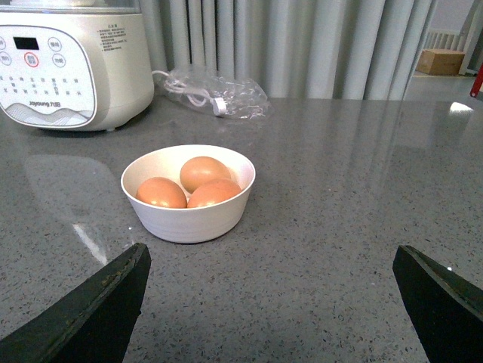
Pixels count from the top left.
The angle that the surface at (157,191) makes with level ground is 13 degrees.
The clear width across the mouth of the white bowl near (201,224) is 11.3 cm.
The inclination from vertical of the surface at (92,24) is 9 degrees.
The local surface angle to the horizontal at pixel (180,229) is 74 degrees.
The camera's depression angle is 30 degrees.
